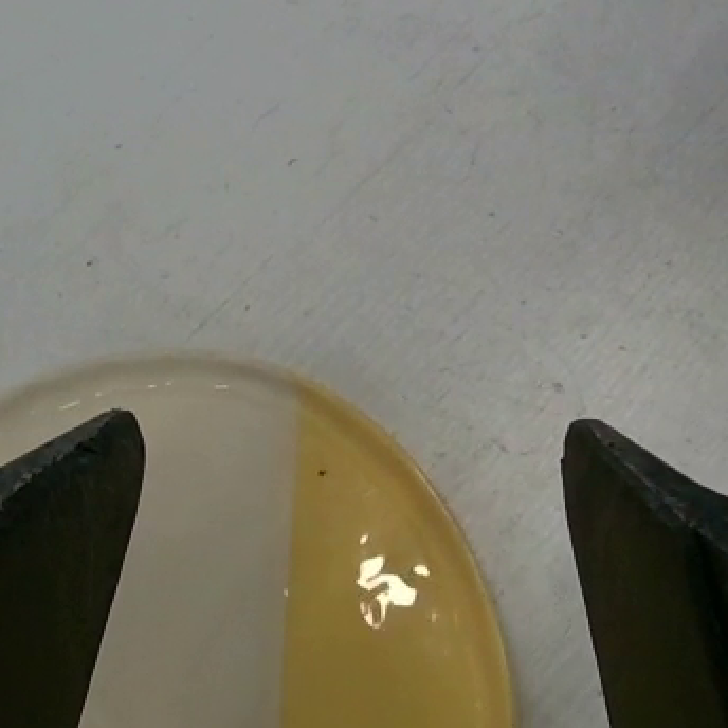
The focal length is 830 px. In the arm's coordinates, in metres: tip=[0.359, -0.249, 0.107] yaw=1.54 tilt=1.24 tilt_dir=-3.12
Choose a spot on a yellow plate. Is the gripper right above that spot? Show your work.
Yellow plate: pixel (301, 684)
Where the gripper would land: (411, 511)
Gap right in the picture ≈ -0.032 m
Gap up in the picture ≈ -0.045 m
Picture right, in the arm's axes = (cos(yaw), sin(yaw)) = (cos(1.54), sin(1.54)) = (0.031, 1.000)
Picture up, in the arm's axes = (-sin(yaw), cos(yaw)) = (-1.000, 0.031)
Move = gap right * picture right + gap up * picture up = -0.032 * (0.031, 1.000) + (-0.045) * (-1.000, 0.031) = (0.044, -0.033) m
Goal = tip + move = (0.359, -0.249) + (0.044, -0.033) = (0.403, -0.282) m
Length of the move = sqrt(0.044^2 + (-0.033)^2) = 0.055 m
Lined up (within 0.02 m)? 0.055 >= 0.02, so no
